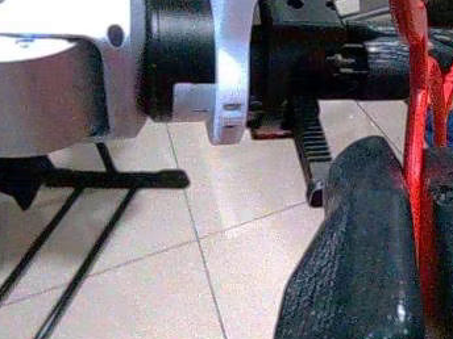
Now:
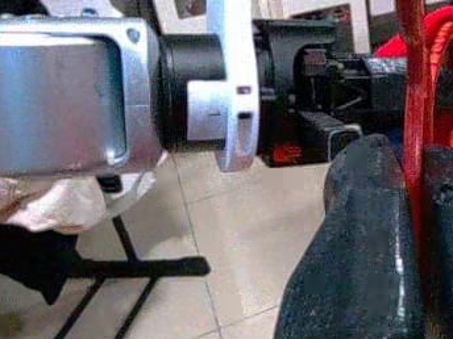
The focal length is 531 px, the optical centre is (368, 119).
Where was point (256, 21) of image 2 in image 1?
moved
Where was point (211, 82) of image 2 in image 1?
moved
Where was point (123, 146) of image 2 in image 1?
moved
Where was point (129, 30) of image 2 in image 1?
moved
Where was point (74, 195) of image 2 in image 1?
hidden
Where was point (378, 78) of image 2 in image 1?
moved
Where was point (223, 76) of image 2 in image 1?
moved
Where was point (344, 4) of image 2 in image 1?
out of view
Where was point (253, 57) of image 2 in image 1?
moved
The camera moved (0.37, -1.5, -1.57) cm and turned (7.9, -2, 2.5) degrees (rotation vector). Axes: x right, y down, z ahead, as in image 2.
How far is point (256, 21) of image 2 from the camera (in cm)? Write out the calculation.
In image 1: it moved, so can't triangulate
Depth by eye ~ 21.3 cm
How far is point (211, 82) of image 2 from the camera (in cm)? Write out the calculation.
In image 1: it moved, so can't triangulate
Depth by eye ~ 19.7 cm
